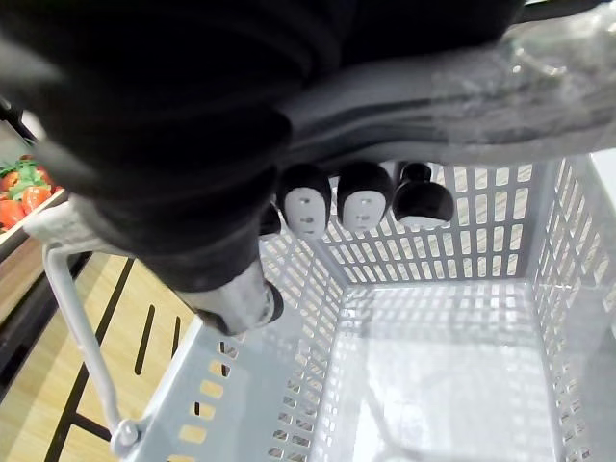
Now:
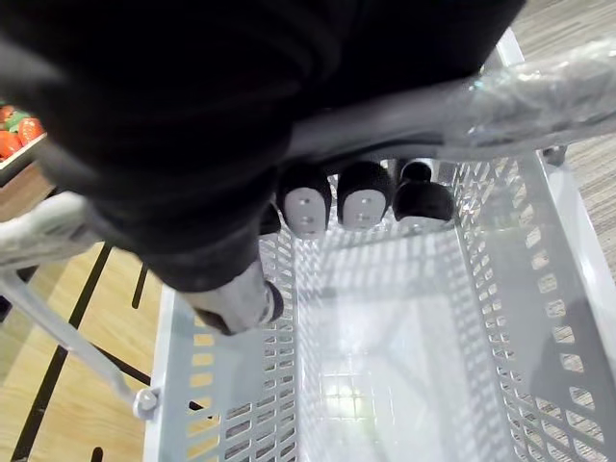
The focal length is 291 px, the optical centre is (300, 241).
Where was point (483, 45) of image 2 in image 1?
on the gripper
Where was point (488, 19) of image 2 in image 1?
on the gripper
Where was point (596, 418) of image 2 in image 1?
out of view
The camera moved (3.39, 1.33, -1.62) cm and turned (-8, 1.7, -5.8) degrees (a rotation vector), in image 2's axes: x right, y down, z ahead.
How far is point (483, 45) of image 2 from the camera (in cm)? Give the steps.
In image 1: it moves with the camera, so can't triangulate
Depth by eye ≈ 6.6 cm
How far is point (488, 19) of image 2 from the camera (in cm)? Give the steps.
In image 1: it moves with the camera, so can't triangulate
Depth by eye ≈ 6.0 cm
